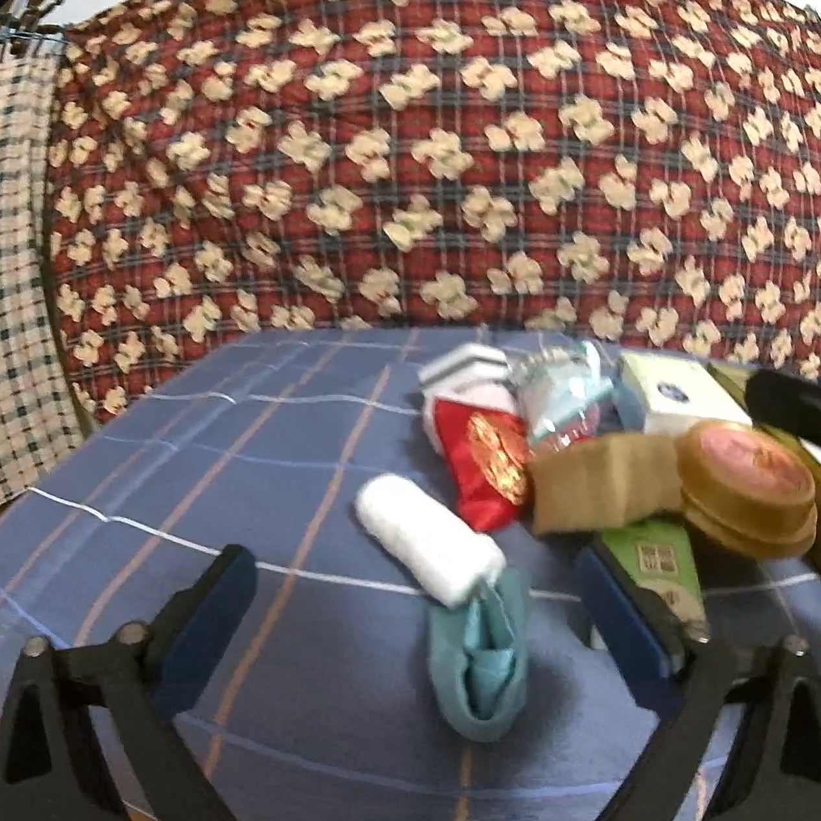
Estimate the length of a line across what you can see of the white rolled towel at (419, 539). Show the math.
Physical size ≈ 3.4 cm
Endpoints: (399, 560), (450, 510)
Size in pixels = √((450 − 399)² + (560 − 510)²) = 71 px
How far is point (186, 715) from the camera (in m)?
0.108
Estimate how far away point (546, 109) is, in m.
0.373
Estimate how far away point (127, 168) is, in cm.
46.3
